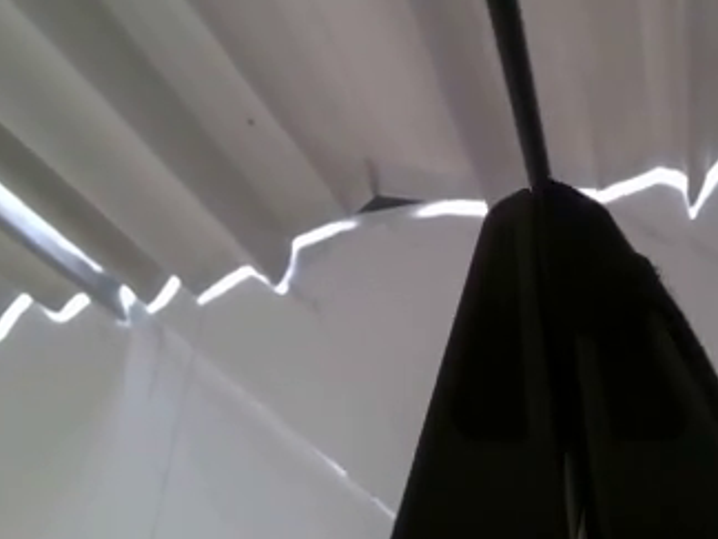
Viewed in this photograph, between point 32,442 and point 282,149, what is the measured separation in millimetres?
834

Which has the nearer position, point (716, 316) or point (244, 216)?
point (716, 316)

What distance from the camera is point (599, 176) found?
57.91 inches

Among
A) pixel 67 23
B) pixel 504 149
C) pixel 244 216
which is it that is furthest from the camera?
pixel 244 216

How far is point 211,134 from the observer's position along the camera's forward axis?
56.73 inches

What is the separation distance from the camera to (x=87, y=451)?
1.62m

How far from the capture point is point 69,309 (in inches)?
72.17

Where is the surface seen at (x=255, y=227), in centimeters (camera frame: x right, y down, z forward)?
(-21.2, -9.4, 160.8)

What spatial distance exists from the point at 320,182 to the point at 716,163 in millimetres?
846

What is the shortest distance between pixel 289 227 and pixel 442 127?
48.1cm

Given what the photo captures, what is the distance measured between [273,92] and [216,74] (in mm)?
106

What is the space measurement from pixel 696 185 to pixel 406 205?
63.6 centimetres

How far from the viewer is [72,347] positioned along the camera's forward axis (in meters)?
1.78

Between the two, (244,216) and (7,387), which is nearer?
(244,216)

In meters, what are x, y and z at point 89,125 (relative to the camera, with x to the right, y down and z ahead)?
(-0.463, -0.257, 1.343)

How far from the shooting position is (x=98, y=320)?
179.7 cm

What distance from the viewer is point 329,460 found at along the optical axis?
140.0 centimetres

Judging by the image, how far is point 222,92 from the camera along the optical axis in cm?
135.9

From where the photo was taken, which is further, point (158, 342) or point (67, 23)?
point (158, 342)

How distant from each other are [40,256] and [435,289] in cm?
83.2

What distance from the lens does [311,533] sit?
1.34 m

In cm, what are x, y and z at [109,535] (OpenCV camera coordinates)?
(-46.2, 50.4, 148.7)

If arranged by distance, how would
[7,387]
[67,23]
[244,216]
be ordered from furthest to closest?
[7,387], [244,216], [67,23]
